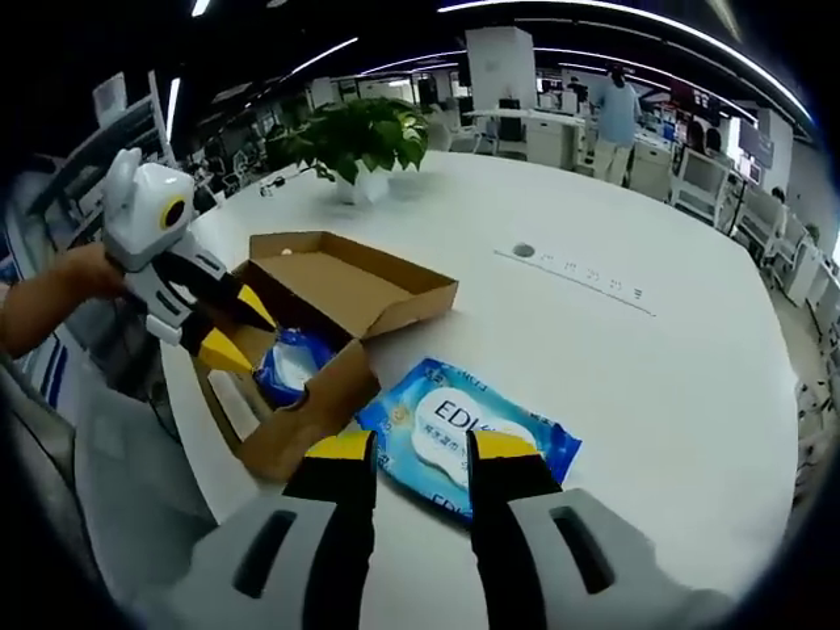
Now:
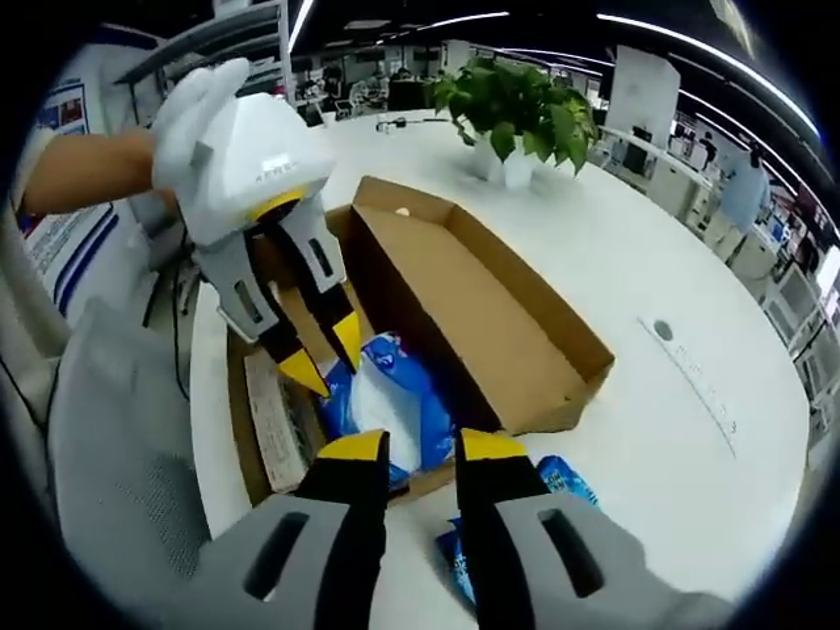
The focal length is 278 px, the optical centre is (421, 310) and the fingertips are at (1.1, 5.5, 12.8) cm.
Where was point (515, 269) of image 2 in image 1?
[375, 259]
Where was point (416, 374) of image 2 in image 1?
[311, 340]
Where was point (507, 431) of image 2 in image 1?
[358, 338]
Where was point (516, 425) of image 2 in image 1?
[363, 333]
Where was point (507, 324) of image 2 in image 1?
[369, 293]
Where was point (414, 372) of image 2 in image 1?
[309, 340]
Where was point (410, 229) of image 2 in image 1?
[295, 261]
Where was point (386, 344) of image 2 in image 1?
[291, 333]
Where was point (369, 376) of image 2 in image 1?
[285, 354]
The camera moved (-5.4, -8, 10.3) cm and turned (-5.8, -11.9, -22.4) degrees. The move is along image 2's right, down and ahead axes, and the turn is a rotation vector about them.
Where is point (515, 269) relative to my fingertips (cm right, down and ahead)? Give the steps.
In image 1: (375, 259)
Lens distortion: too large to triangulate
Estimated depth ≈ 30.8 cm
Right of the camera ≈ 10.9 cm
Down from the camera ≈ -4.7 cm
Offset = (right, down, depth) − fingertips = (10.9, -4.7, 30.8) − (1.1, 5.5, 12.8) = (9.8, -10.2, 18.0) cm
Between the fingers? no
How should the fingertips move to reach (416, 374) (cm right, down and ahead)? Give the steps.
In image 1: (311, 340)
Lens distortion: small
With the camera's turn undone = (311, 340) rotated by (5.8, 11.9, 22.4) degrees = (375, 281)
Parallax in y = 281 − 374 = -93 px
Pixels from centre = 281 − 310 = -29 px
Depth = (focal length × move down − pixels from centre × move ahead) / parallax = (278 × (-8) − (-29) × 10.3) / (-93) = (-2224 − (-298.7)) / (-93) = -1925.3 / (-93) = 20.7 cm
Right of the camera ≈ -0.4 cm
Down from the camera ≈ 4.9 cm
Offset = (right, down, depth) − fingertips = (-0.4, 4.9, 20.7) − (1.1, 5.5, 12.8) = (-1.5, -0.6, 7.9) cm
Between the fingers? no
